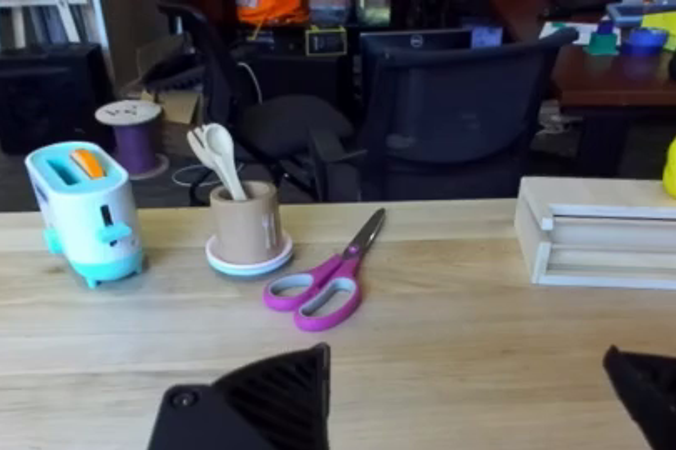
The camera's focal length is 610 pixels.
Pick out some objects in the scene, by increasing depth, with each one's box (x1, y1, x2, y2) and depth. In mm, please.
- toy toaster: [25, 142, 144, 288], 452 mm
- purple scissors: [264, 208, 386, 332], 480 mm
- brown cup: [210, 182, 284, 265], 498 mm
- black office chair: [310, 28, 578, 202], 1431 mm
- purple spool: [95, 100, 167, 180], 2585 mm

